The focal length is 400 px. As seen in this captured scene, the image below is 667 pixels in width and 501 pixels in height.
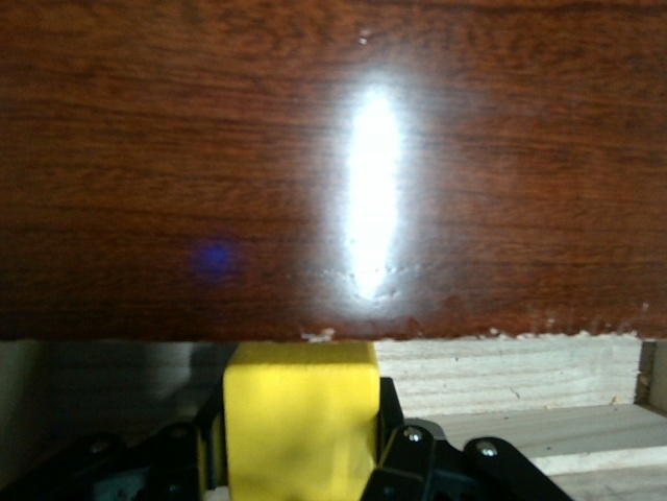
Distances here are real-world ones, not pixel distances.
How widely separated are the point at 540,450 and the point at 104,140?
20.3 centimetres

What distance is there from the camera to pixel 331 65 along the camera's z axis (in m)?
0.089

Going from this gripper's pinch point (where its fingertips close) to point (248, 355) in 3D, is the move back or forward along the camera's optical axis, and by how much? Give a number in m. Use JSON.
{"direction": "back", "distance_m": 0.033}

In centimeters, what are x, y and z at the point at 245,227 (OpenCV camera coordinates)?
(-2.0, -0.5, 8.7)

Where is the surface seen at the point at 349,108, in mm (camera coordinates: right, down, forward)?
(3, -32, 91)

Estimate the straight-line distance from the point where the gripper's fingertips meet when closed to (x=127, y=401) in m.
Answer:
0.078

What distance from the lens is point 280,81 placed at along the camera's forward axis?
0.087m

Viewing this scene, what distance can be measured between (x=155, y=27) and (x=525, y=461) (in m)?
0.132

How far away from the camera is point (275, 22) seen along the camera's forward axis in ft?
0.283

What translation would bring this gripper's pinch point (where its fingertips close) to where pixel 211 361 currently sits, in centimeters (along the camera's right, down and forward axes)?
(-4.4, -1.2, 1.2)

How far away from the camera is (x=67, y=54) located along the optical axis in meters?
0.079

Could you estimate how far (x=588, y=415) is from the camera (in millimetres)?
212

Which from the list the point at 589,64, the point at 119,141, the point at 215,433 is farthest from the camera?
the point at 215,433

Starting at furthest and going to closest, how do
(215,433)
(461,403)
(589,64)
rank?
(461,403)
(215,433)
(589,64)

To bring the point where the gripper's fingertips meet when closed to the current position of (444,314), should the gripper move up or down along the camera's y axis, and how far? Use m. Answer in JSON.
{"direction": "up", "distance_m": 0.044}

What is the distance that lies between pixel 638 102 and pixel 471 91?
0.049m

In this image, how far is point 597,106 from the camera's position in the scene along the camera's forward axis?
0.104m

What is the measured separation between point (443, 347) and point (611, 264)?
0.104 m

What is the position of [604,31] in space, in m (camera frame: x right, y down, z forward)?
(0.070, -0.057, 0.103)

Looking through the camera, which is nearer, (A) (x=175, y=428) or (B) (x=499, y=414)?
(A) (x=175, y=428)

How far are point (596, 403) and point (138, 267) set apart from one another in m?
0.247

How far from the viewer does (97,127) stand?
0.081 metres

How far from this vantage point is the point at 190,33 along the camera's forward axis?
0.272ft

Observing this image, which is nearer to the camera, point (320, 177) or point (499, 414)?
point (320, 177)

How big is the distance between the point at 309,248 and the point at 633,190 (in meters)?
0.090

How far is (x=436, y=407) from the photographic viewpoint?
20.1 centimetres
